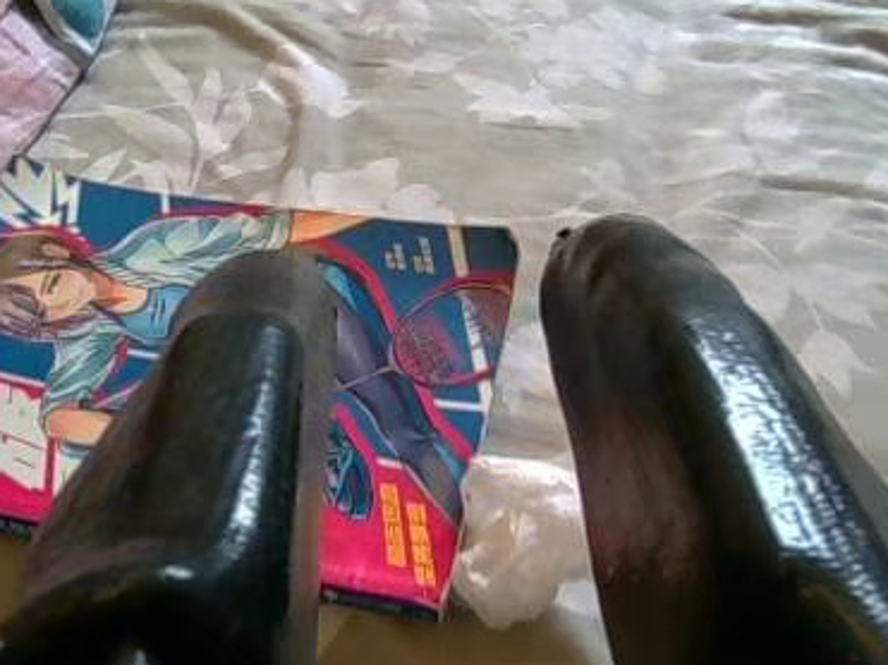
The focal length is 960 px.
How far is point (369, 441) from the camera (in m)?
0.315
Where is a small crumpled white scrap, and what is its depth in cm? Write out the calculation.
Location: (518, 541)
Edges: (513, 625), (534, 459)
Size in the image = sqrt((534 - 513)**2 + (625 - 459)**2) = 167 px
Physical size ~ 5.5 cm
Distance = focal length * physical size / size in the image = 960 * 5.5 / 167 = 31.6 cm
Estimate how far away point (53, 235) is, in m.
0.363
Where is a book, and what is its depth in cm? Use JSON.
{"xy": [125, 295], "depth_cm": 34.9}
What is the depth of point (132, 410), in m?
0.084
